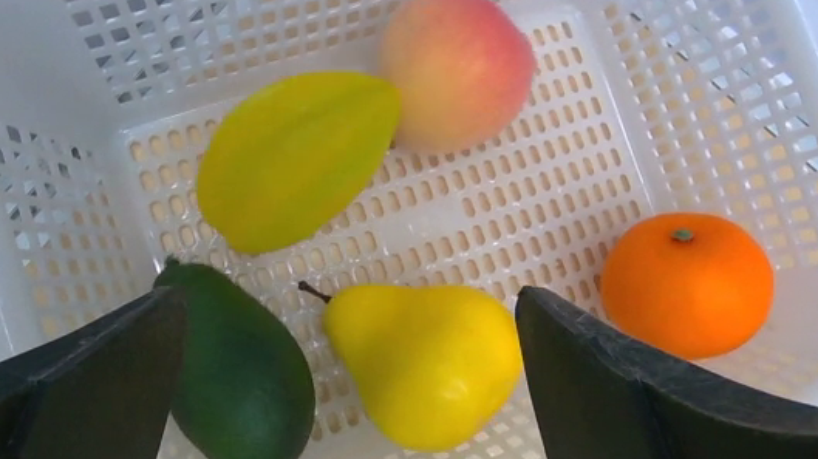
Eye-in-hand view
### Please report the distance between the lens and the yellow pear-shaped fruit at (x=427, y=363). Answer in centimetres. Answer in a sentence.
Relative to the camera, the yellow pear-shaped fruit at (x=427, y=363) sits at a depth of 23.5 centimetres.

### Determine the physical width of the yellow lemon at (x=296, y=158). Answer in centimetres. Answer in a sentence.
The breadth of the yellow lemon at (x=296, y=158) is about 6.3 centimetres.

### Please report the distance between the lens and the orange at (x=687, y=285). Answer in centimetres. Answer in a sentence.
The orange at (x=687, y=285) appears at a camera distance of 26.2 centimetres.

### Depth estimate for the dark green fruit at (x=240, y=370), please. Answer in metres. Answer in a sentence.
The camera sees the dark green fruit at (x=240, y=370) at a depth of 0.233 metres.

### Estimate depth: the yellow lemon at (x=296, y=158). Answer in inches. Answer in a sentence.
In this image, the depth of the yellow lemon at (x=296, y=158) is roughly 9.7 inches.

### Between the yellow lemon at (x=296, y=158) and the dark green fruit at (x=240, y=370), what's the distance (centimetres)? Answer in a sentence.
The yellow lemon at (x=296, y=158) and the dark green fruit at (x=240, y=370) sit about 8.7 centimetres from each other.

